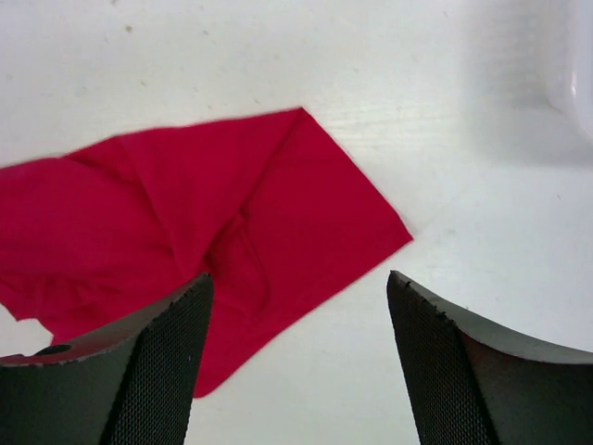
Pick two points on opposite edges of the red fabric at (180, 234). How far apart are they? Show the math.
Physical size: about 24.7 cm
Edges: (108, 139), (264, 344)
Size in pixels = sqrt((264 - 108)^2 + (344 - 139)^2) = 258 px
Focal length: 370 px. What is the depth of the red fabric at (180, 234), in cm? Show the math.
Distance = focal length * physical size / size in pixels = 370 * 24.7 / 258 = 35.4 cm
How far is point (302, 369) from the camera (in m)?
0.367
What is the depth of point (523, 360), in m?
0.066
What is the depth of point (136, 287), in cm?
34.0
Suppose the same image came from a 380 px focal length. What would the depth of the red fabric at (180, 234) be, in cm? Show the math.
Distance = focal length * physical size / size in pixels = 380 * 24.7 / 258 = 36.4 cm
